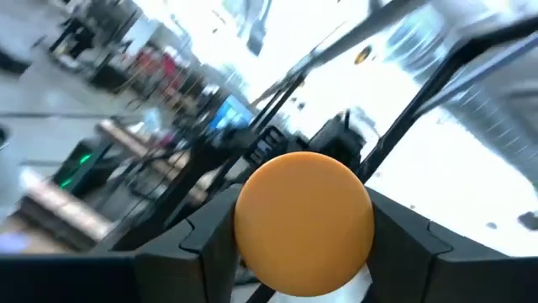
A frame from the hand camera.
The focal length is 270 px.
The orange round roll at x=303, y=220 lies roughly 3cm from the fingertips.
